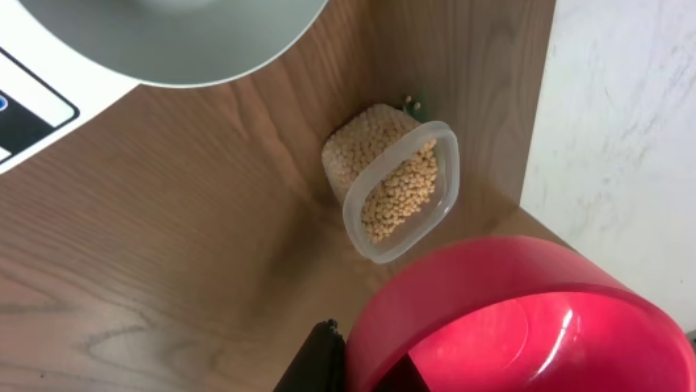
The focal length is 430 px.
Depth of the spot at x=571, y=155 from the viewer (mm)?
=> It's roughly 628 mm from the lens.
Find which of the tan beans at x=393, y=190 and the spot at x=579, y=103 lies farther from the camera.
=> That's the spot at x=579, y=103.
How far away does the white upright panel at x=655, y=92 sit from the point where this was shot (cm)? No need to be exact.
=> The camera is 43 cm from the white upright panel at x=655, y=92.
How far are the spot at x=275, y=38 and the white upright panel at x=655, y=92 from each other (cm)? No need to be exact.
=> roughly 43 cm
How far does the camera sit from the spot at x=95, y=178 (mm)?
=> It's 264 mm away.
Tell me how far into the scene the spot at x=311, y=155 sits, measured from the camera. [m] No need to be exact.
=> Looks like 0.37 m.
